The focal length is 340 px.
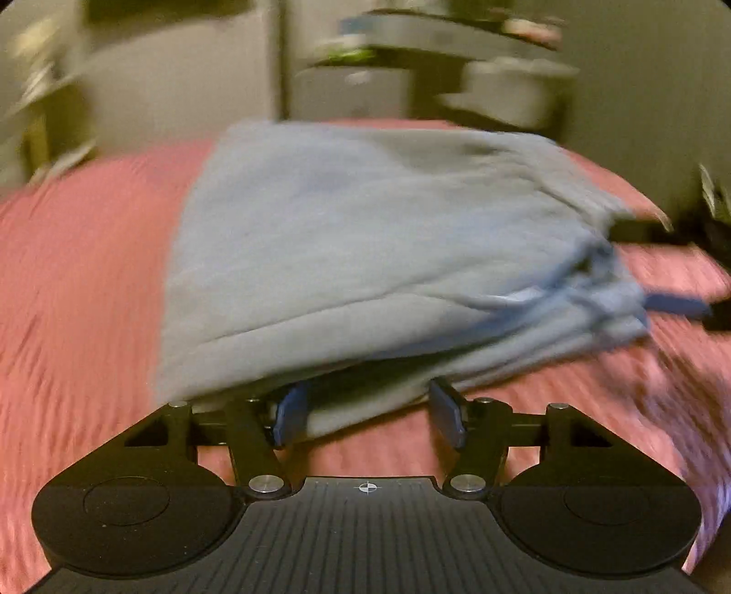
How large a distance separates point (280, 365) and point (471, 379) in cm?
9.6

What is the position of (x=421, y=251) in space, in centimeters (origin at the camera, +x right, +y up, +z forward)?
(3.0, 3.2, 19.6)

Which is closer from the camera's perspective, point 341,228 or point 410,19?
point 341,228

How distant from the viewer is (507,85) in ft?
3.53

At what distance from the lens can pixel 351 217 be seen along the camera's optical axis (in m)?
0.23

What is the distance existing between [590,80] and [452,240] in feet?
5.30

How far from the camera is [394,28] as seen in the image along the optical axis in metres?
1.05

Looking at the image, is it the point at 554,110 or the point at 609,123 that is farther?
the point at 554,110

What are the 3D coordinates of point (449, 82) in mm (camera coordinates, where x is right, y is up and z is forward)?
(361, 1015, 1280)

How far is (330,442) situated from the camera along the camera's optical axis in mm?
149

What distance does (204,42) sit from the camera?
1183mm

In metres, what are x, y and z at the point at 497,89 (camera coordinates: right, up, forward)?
(0.514, 0.873, 1.108)

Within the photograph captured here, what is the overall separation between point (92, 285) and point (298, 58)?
1592 millimetres

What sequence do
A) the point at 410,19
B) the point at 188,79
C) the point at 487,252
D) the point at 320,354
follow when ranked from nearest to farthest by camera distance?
the point at 320,354, the point at 487,252, the point at 410,19, the point at 188,79

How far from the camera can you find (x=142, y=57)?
1105mm

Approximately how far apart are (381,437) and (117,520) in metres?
0.13

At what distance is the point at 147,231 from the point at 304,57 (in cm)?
150.5

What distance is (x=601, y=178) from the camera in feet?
1.65

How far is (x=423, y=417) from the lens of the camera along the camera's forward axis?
161 mm

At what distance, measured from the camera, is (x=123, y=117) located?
128.0cm

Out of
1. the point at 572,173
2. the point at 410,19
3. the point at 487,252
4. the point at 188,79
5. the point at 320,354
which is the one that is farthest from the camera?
the point at 188,79

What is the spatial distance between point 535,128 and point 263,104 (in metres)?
1.35

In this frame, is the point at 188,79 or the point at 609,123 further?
the point at 188,79
